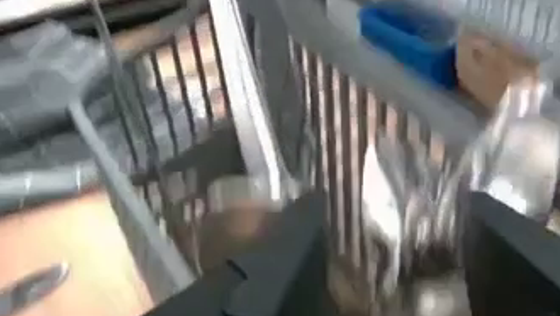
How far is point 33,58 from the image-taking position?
0.504 m

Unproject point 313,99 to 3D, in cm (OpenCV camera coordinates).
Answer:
(1.4, -2.4, 22.5)

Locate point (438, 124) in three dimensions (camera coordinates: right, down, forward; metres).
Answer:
(0.050, -0.010, 0.170)

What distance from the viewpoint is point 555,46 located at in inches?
4.83

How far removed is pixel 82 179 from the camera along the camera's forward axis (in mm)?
409

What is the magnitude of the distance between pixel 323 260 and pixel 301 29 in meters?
0.147

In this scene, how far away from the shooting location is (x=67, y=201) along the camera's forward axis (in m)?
0.403

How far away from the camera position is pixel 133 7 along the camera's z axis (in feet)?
2.090

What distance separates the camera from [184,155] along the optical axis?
0.231 m

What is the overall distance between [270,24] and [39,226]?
0.239 m

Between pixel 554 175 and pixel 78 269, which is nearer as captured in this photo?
pixel 554 175

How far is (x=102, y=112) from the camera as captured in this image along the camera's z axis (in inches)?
10.36

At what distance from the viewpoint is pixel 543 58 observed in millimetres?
126

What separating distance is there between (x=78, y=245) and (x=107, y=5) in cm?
37.2

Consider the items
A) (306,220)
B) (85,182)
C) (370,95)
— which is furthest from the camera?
(85,182)

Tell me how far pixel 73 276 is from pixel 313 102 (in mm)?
205

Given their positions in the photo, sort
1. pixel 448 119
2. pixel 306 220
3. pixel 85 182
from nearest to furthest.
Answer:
pixel 306 220 < pixel 448 119 < pixel 85 182

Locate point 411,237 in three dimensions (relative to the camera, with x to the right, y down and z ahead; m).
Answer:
(0.039, 0.023, 0.160)

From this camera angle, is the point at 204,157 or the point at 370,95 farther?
the point at 204,157

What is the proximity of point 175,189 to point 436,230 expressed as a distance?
0.114m

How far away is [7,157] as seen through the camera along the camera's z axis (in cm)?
43.2

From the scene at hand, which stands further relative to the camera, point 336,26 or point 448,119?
point 336,26

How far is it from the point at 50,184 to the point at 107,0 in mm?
318
